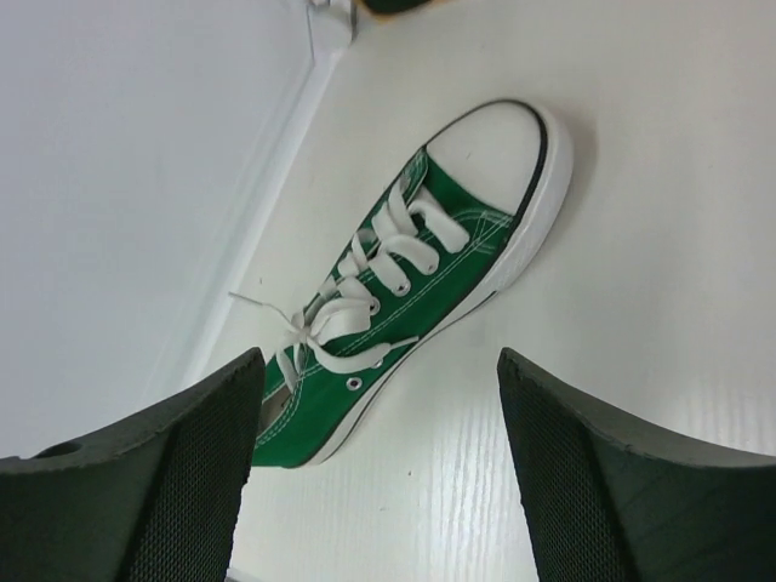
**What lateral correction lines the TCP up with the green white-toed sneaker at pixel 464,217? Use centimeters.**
right by 4cm

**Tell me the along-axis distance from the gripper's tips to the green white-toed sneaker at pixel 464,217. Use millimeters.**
about 94mm

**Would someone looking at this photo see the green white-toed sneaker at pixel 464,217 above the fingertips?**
yes

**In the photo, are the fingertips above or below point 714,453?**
above

